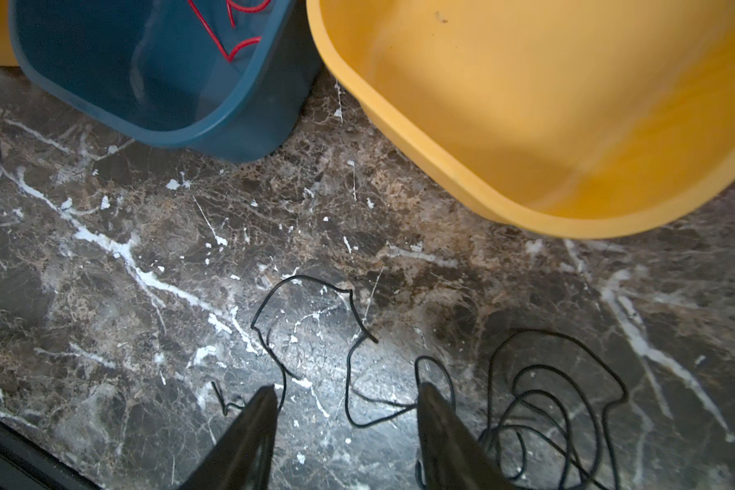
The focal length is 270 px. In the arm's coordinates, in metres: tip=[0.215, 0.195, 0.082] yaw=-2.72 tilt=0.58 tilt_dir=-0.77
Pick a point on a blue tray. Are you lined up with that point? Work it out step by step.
Blue tray: at (128, 58)
Spot straight below the gripper: (372, 341)
Offset right in the image: about -0.170 m
Offset up in the image: about 0.180 m
Image right, in the arm's axes = (cos(yaw), sin(yaw)) = (cos(-2.72), sin(-2.72)) = (-0.912, -0.409)
Image up, in the arm's axes = (-sin(yaw), cos(yaw)) = (0.409, -0.912)
Move = offset right * image right + offset up * image up = -0.170 * (-0.912, -0.409) + 0.180 * (0.409, -0.912) = (0.229, -0.095) m
Target = tip + move = (0.215, 0.195) + (0.229, -0.095) = (0.444, 0.100) m
Distance to move = sqrt(0.229^2 + (-0.095)^2) = 0.248 m
Lined up (within 0.02 m)? 0.248 >= 0.02, so no
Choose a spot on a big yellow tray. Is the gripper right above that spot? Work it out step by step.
Big yellow tray: at (563, 109)
Spot straight below the gripper: (372, 341)
Offset right in the image: about 0.102 m
Offset up in the image: about 0.118 m
Image right, in the arm's axes = (cos(yaw), sin(yaw)) = (cos(-2.72), sin(-2.72)) = (-0.912, -0.409)
Image up, in the arm's axes = (-sin(yaw), cos(yaw)) = (0.409, -0.912)
Move = offset right * image right + offset up * image up = 0.102 * (-0.912, -0.409) + 0.118 * (0.409, -0.912) = (-0.045, -0.149) m
Target = tip + move = (0.215, 0.195) + (-0.045, -0.149) = (0.170, 0.046) m
Distance to move = sqrt((-0.045)^2 + (-0.149)^2) = 0.156 m
Lined up (within 0.02 m)? 0.156 >= 0.02, so no
